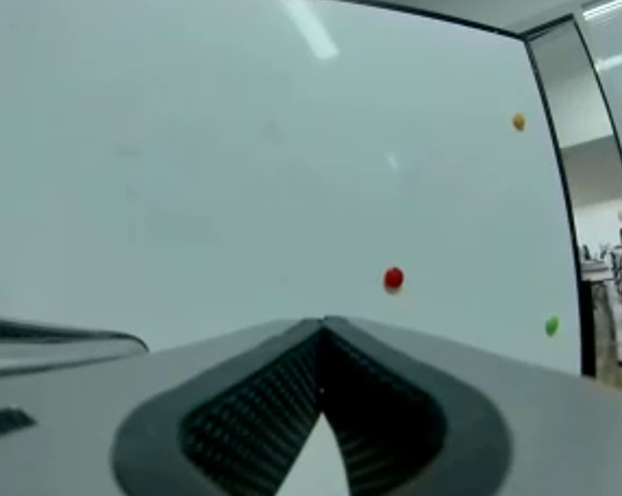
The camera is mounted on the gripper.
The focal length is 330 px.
Operator: Say how far the orange magnet located at (518, 122) is from the spot at pixel (570, 290). Spell it out.
Robot: thirty-five centimetres
Operator: Looking at this photo, what's the depth of the red magnet located at (390, 279)? Spell it out.
Robot: forty-eight centimetres
Operator: Is the orange magnet located at (518, 122) out past 110 centimetres from the camera?
Robot: no
Operator: what depth is the spot at pixel (366, 314) at
Spell it out.
Robot: forty-seven centimetres
Operator: Which is further off, the spot at pixel (148, 57) or the green magnet located at (551, 327)?
Robot: the green magnet located at (551, 327)
